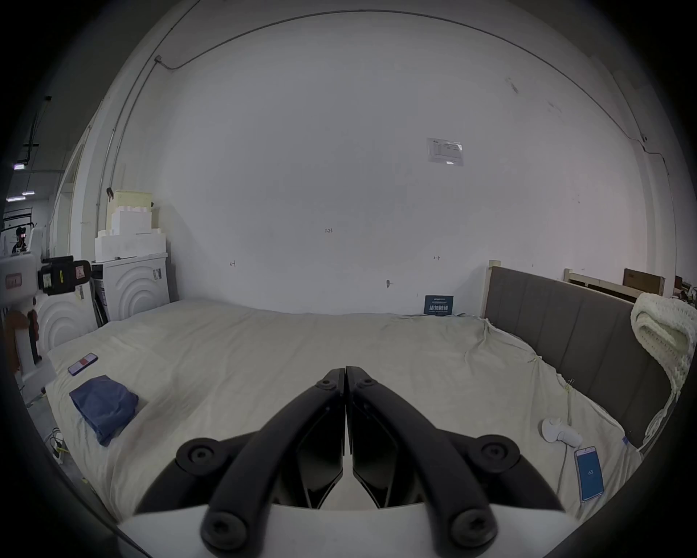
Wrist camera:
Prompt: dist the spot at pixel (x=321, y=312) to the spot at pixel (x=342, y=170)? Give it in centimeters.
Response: 83.0

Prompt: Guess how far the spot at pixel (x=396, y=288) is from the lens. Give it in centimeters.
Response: 114.1

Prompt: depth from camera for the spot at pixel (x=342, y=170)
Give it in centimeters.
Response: 105.8

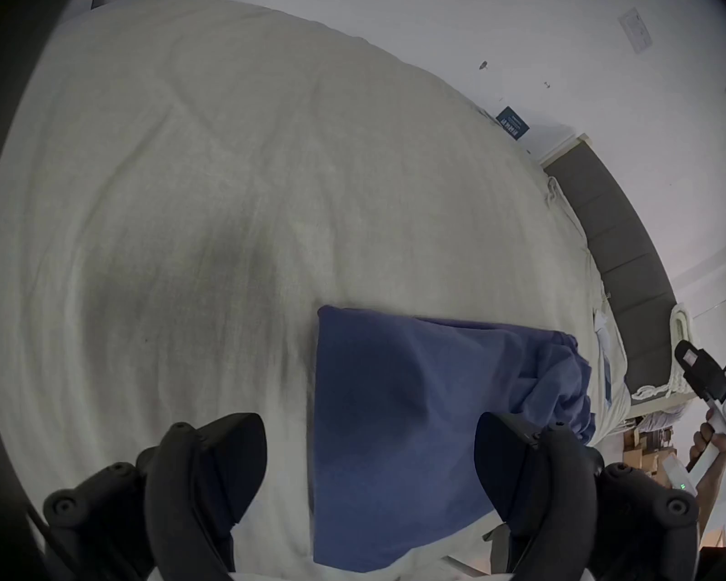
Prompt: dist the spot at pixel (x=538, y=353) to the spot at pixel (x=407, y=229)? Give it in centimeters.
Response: 23.6

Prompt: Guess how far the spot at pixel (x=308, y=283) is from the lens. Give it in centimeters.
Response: 16.9

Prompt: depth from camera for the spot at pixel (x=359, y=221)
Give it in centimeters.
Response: 21.5

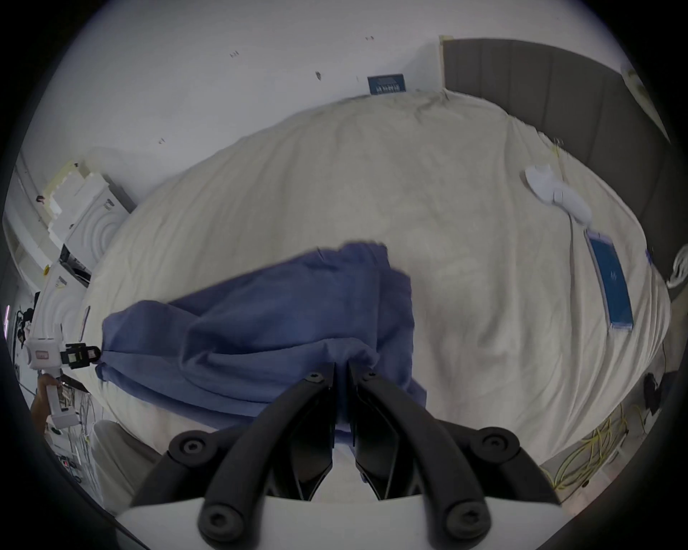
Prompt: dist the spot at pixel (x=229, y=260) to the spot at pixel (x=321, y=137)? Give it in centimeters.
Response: 37.9

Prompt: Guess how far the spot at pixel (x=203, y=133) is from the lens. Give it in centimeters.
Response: 76.1

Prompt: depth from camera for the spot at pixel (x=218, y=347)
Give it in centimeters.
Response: 17.8

